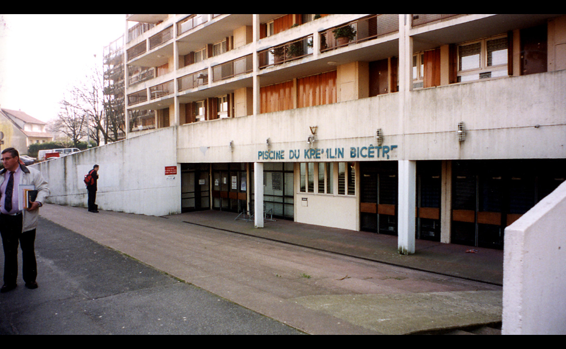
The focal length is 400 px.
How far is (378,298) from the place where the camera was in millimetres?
6199

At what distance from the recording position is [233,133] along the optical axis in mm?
17172

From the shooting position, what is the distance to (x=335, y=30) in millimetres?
12977

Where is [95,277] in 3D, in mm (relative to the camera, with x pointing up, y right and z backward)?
(-1709, -3108, -6566)

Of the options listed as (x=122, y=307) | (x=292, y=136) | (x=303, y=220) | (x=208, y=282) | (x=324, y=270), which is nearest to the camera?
(x=122, y=307)

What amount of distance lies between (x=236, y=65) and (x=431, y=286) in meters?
13.1

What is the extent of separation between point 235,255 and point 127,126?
2061 cm

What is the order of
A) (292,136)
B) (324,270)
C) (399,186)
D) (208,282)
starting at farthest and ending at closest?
(292,136) → (399,186) → (324,270) → (208,282)

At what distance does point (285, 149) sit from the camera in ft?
47.7

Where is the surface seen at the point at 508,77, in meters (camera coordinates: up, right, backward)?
(2.19, 5.09, -8.91)

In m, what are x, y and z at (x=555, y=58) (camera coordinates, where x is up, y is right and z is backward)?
(2.87, 6.72, -9.75)

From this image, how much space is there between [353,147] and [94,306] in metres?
8.65

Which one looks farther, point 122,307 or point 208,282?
point 208,282

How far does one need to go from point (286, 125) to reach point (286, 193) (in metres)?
4.33

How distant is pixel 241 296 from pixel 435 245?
810cm

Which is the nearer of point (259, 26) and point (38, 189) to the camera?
point (38, 189)

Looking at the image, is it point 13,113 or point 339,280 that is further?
point 13,113

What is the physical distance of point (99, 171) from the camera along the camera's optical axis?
1870 centimetres

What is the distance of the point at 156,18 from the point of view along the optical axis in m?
24.9

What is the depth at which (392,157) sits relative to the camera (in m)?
10.9

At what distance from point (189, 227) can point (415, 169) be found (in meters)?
9.25

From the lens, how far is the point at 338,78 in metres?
14.6

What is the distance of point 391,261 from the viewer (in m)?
10.1
